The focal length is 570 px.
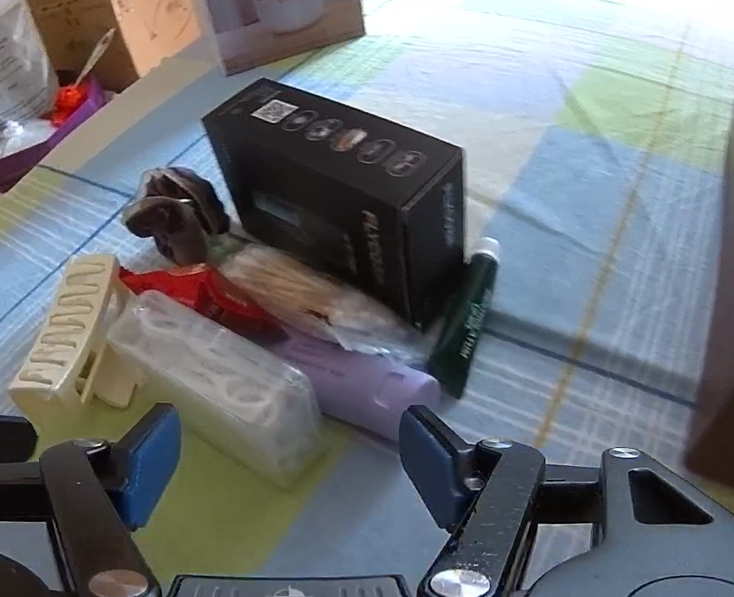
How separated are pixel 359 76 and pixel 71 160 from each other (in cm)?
23.8

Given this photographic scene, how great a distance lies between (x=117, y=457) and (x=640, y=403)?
21.6cm

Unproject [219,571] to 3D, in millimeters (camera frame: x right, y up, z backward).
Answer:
(-53, -105, -200)

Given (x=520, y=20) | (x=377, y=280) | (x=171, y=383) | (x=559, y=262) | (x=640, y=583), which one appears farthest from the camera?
(x=520, y=20)

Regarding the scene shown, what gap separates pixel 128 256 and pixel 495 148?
238mm

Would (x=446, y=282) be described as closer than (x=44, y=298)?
Yes

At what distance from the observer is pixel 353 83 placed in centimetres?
42.8

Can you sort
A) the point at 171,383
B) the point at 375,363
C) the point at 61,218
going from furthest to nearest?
the point at 61,218 → the point at 375,363 → the point at 171,383

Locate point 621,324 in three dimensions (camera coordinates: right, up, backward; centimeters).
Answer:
(12.2, -1.3, -26.0)

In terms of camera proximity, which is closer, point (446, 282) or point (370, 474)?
point (370, 474)

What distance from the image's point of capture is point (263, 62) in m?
0.463

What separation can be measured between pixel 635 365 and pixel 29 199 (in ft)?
1.344

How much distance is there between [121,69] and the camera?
1051mm

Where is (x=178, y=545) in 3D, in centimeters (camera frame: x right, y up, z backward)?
(-7.2, -9.9, -20.8)

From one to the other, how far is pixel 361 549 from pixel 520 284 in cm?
14.8

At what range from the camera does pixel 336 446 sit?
236 millimetres

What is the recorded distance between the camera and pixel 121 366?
0.860ft

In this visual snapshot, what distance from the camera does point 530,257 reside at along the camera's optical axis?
293 mm

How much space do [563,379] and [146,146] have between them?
0.332 metres

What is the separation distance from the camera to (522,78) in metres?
0.411

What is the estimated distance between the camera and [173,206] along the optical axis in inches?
11.26

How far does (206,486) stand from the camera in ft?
0.740

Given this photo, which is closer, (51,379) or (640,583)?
(640,583)
